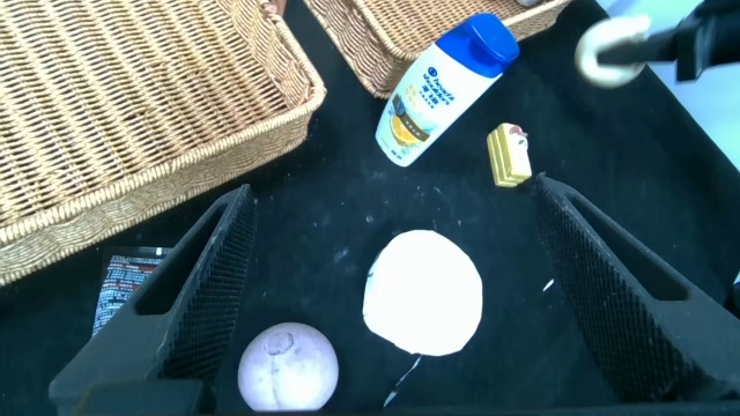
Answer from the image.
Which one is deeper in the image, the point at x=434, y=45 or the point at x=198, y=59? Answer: The point at x=198, y=59.
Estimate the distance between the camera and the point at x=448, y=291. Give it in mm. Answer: 318 millimeters.
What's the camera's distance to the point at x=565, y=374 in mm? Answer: 370 millimeters.
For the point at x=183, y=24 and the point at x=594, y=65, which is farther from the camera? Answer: The point at x=594, y=65.
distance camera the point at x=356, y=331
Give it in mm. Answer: 317 millimeters.
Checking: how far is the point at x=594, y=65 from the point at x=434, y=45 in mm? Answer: 253 millimeters.
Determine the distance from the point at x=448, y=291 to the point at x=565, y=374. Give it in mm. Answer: 170 millimeters.
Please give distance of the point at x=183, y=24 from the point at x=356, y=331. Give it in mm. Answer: 328 millimeters.
